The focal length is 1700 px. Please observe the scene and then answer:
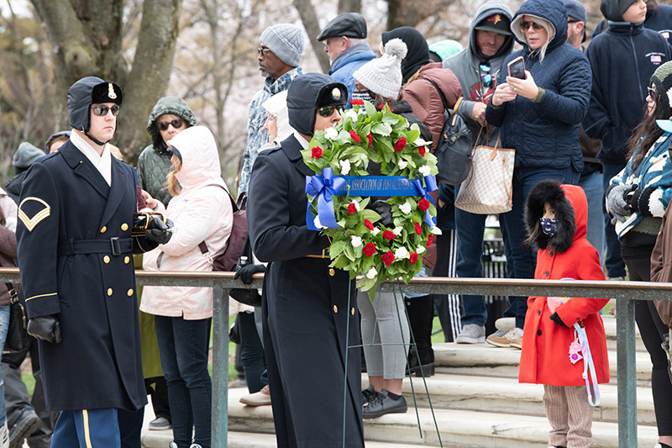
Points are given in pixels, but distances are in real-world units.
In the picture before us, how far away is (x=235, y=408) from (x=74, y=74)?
8.59 m

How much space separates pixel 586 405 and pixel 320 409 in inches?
110

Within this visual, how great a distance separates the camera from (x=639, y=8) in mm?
12430

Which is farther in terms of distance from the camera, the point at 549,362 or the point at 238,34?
the point at 238,34

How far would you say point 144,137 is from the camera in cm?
1975

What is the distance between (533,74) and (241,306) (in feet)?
8.16

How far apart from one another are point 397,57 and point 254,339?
9.72 ft

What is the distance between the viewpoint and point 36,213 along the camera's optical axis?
25.5 feet

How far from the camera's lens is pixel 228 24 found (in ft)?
162

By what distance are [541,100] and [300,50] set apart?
1740mm

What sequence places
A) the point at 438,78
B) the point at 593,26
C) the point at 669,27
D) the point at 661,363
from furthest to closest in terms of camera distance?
1. the point at 593,26
2. the point at 669,27
3. the point at 438,78
4. the point at 661,363

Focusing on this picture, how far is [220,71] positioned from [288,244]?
119 feet

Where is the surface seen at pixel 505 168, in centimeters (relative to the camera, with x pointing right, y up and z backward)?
(113, 37, -1132)

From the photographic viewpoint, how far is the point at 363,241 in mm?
6766

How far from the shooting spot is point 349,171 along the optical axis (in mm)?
6758

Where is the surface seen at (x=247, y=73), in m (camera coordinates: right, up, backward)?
(-2.66, 4.51, -50.94)

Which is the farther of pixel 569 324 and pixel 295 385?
pixel 569 324

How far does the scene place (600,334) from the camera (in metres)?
9.48

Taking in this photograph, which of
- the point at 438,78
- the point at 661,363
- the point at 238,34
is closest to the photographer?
the point at 661,363

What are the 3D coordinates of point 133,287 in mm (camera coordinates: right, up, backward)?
(-1008, -314, -8477)

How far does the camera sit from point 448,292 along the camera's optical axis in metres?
7.78

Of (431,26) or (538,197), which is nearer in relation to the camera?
(538,197)

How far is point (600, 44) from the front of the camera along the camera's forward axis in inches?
495
